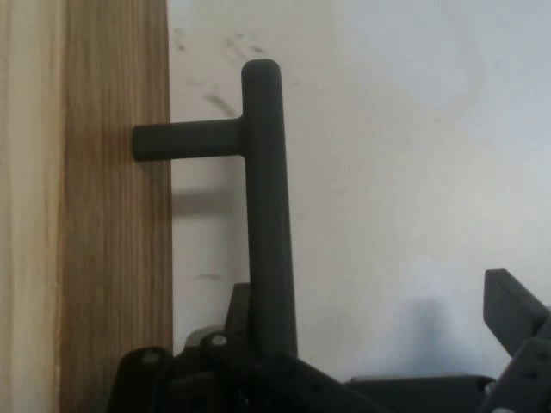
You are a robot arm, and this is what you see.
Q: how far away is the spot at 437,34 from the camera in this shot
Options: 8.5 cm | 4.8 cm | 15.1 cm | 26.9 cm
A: 26.9 cm
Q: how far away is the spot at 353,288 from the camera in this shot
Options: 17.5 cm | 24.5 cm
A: 24.5 cm
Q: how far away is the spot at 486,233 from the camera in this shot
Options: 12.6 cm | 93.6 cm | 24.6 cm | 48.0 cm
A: 24.6 cm
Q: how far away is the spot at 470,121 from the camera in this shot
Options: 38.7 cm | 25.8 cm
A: 25.8 cm
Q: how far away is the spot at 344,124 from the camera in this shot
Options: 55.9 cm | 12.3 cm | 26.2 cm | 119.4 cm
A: 26.2 cm
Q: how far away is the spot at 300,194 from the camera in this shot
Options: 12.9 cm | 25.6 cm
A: 25.6 cm
